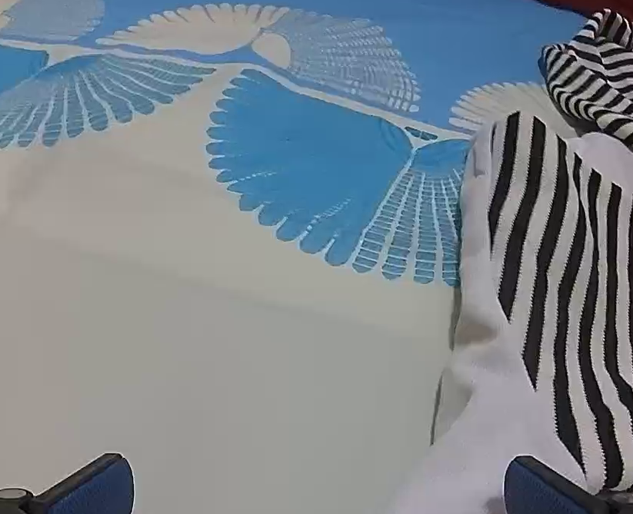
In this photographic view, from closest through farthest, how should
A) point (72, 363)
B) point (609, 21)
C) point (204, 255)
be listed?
1. point (72, 363)
2. point (204, 255)
3. point (609, 21)

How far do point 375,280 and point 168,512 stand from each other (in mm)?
147

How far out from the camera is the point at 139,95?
39.7 centimetres

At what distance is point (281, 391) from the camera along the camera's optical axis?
234mm

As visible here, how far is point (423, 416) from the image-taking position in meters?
0.23

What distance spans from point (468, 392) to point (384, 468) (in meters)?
0.04

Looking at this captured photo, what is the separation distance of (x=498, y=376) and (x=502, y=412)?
0.02 m

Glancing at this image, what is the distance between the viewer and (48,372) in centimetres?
22.8

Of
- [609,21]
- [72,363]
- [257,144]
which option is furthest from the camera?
[609,21]

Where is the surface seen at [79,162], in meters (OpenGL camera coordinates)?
(-0.146, 0.062, -0.336)

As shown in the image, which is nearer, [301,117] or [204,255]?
[204,255]

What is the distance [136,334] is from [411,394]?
0.12 metres

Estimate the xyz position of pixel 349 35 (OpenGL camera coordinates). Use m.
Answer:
(0.030, 0.205, -0.505)

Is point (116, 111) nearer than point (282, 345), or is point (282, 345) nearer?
point (282, 345)

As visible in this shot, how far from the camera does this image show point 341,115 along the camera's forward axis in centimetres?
39.5

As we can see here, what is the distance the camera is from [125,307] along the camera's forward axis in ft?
0.84

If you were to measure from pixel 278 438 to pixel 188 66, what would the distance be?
32.2cm

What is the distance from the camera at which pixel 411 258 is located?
0.29 meters

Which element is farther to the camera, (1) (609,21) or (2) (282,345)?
(1) (609,21)

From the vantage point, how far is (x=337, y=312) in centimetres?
26.5

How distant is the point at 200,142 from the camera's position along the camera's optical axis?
356mm

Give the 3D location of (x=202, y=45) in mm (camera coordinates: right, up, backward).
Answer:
(-96, 182, -464)
